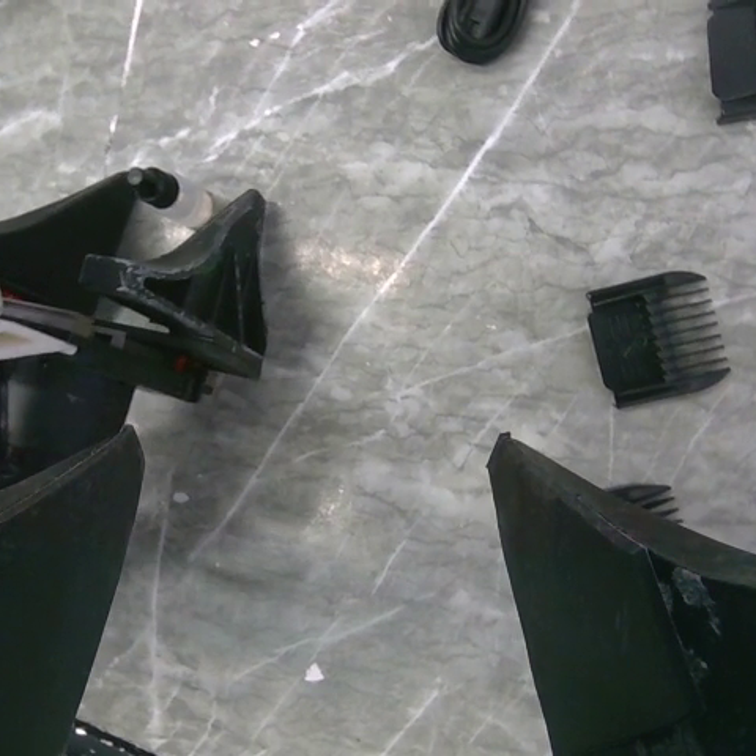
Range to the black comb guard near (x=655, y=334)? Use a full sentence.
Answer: In this image, the depth of the black comb guard near (x=655, y=334) is roughly 24.5 cm.
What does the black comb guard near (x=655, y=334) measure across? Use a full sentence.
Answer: The true width of the black comb guard near (x=655, y=334) is 4.9 cm.
